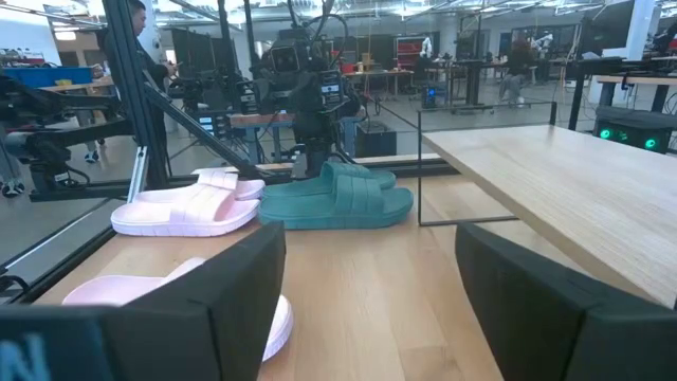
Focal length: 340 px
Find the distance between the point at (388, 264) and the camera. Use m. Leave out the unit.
0.46
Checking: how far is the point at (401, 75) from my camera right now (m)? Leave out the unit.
4.07
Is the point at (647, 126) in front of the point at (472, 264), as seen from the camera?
No.
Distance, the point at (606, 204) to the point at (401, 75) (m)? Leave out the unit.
4.12
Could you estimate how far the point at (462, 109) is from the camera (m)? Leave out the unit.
3.94
